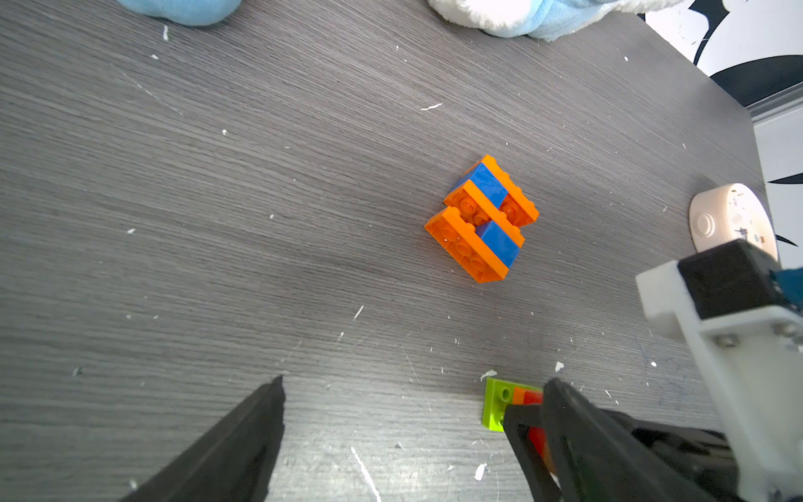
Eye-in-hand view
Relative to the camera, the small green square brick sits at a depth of 210 mm.
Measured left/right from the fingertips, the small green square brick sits 69 mm to the right.
